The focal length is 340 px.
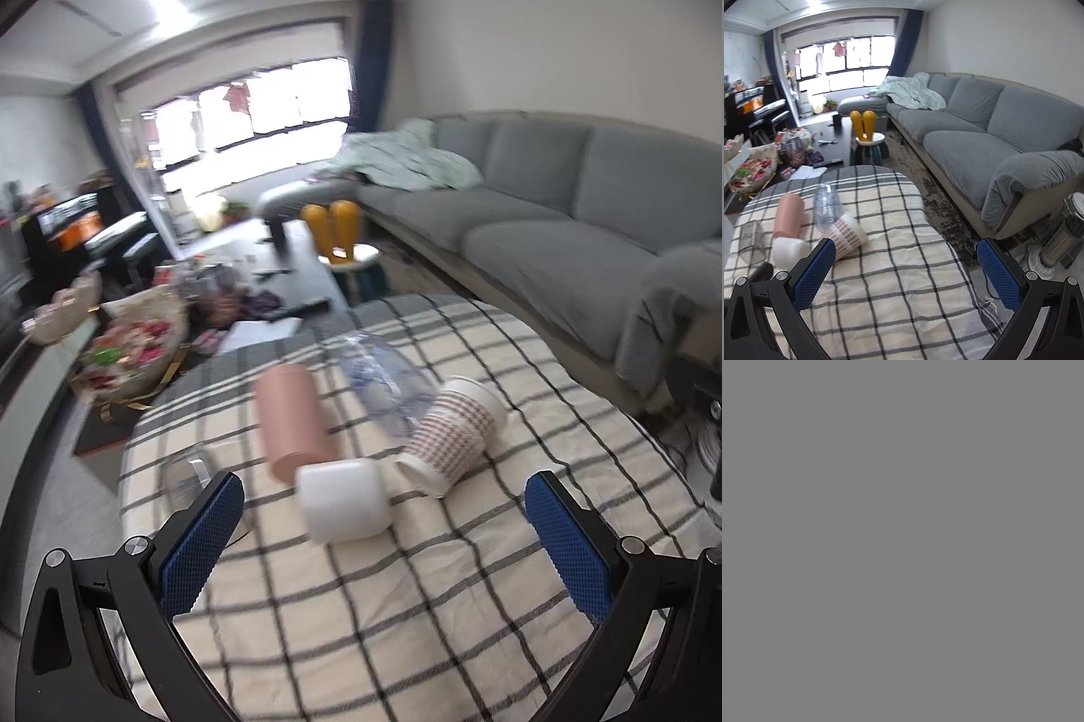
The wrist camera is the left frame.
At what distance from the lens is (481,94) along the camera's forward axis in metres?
1.806

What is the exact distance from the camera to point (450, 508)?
26.9 centimetres

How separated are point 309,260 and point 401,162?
1.407 meters

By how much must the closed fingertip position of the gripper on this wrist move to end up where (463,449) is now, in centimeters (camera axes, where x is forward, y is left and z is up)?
(13.6, -7.5, -3.1)

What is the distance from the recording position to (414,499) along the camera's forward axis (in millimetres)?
284

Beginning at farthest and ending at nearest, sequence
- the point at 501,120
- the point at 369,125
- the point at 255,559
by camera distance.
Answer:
1. the point at 369,125
2. the point at 501,120
3. the point at 255,559

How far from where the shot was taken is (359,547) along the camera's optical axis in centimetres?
25.5

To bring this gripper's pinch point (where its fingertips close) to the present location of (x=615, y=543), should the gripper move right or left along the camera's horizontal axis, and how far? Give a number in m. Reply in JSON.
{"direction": "right", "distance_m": 0.052}

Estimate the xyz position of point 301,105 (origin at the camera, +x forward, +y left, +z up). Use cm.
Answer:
(342.7, 81.5, 327.8)

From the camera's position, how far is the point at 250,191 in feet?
13.265

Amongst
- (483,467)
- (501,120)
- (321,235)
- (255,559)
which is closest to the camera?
(255,559)

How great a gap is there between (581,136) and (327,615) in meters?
1.801

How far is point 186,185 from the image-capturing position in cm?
366.7

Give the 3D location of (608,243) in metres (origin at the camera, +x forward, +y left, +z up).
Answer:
(0.885, -0.825, 0.414)

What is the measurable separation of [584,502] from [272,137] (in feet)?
15.680

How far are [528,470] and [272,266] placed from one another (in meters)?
1.039

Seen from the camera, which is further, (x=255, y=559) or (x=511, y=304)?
(x=511, y=304)

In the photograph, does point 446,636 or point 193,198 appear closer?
point 446,636

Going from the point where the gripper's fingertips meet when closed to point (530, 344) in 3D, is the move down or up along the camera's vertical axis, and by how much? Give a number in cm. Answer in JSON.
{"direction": "up", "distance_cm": 6.5}

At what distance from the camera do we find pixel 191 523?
75 mm

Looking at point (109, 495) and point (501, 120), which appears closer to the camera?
point (109, 495)

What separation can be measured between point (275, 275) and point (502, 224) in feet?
2.597

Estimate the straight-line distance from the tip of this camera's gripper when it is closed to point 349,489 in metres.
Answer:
0.123

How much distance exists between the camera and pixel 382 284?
160.4 cm

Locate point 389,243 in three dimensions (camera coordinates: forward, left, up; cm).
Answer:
(218.9, -18.0, 78.4)

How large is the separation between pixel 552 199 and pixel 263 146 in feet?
12.641

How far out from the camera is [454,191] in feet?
5.215
